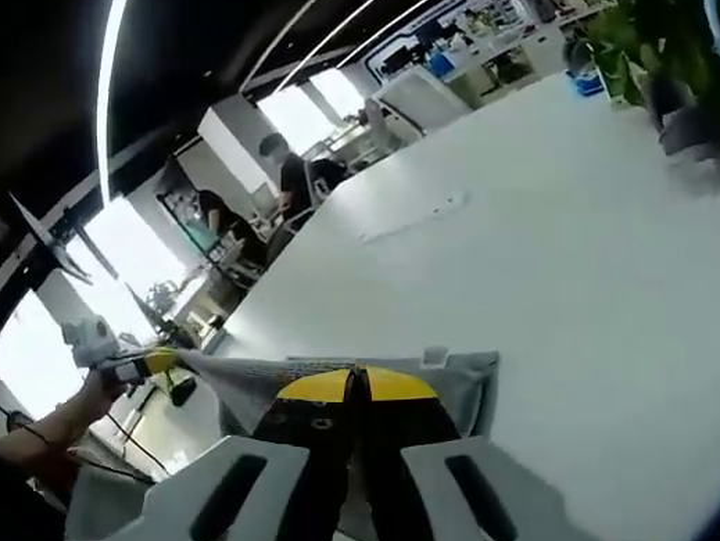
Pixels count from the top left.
**Question:** For this photo, is pixel (311,205) or pixel (544,215) closer to the camera? Tell me briefly.
**Answer:** Looking at pixel (311,205) and pixel (544,215), the camera sits closer to pixel (544,215).

**Question:** How much farther into the scene does pixel (253,251) lie than pixel (519,350)? Tell me briefly.
**Answer:** The depth gap between pixel (519,350) and the farther pixel (253,251) is 236.1cm.

**Question:** At what distance from the camera does pixel (464,203) appear? Tell me briefly.
**Answer:** The distance from the camera to pixel (464,203) is 47.9cm.

**Question:** From where this photo was taken, how far away is pixel (476,255)? Tell me briefly.
**Answer:** From the viewpoint of this photo, pixel (476,255) is 36.4cm away.

**Question:** How far is pixel (290,156) from where the picture was taken? Tell me briefly.
**Answer:** Along the camera's viewing axis, pixel (290,156) is 229.5cm out.

